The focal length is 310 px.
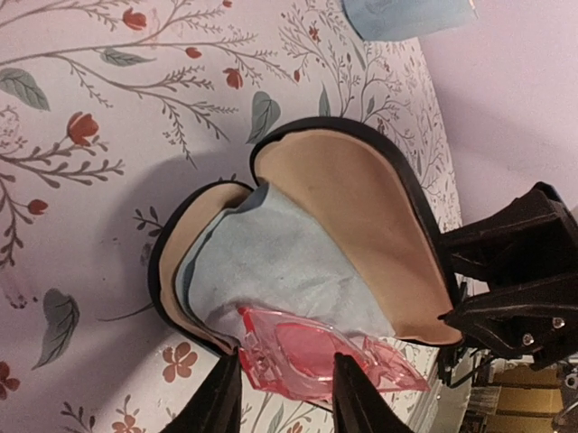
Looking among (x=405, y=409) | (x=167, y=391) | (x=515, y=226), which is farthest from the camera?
(x=405, y=409)

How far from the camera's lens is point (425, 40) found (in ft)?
1.533

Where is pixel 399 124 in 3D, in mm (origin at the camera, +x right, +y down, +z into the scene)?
(119, -93, 301)

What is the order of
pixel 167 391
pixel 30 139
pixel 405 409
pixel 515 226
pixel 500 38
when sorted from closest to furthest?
pixel 30 139, pixel 167 391, pixel 515 226, pixel 405 409, pixel 500 38

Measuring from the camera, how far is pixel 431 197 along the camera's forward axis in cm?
36.9

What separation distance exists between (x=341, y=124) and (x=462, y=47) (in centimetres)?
53.6

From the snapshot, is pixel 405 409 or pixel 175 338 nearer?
pixel 175 338

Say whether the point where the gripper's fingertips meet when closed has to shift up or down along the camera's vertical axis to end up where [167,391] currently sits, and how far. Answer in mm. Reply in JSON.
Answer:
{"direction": "down", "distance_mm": 18}

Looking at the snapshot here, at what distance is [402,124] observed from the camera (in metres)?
0.309

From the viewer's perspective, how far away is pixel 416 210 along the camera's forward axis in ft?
0.287

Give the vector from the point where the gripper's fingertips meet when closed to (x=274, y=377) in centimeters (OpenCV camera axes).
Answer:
(-0.5, 1.1, 1.3)

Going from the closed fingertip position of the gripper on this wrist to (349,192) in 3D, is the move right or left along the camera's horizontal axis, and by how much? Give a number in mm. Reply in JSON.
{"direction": "right", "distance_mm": 21}

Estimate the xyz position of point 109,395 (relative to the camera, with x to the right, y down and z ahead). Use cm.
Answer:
(-6.3, 6.5, 8.3)

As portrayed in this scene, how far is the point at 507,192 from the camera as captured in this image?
0.486 meters

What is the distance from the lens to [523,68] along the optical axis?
38.4cm

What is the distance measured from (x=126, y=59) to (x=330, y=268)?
4.87 inches

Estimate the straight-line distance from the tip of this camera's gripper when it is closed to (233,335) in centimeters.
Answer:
2.8

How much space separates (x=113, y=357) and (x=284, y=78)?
161 millimetres

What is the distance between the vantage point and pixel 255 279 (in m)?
0.124

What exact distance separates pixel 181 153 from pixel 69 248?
5.6 centimetres

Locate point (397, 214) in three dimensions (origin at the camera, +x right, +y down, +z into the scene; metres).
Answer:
(0.036, 0.001, 0.096)

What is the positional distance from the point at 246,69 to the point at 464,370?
735 millimetres

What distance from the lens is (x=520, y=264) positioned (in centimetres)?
14.4

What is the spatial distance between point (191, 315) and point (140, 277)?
2.3 cm

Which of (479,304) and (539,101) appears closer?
(479,304)

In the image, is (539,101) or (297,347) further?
(539,101)

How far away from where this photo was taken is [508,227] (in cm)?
12.2
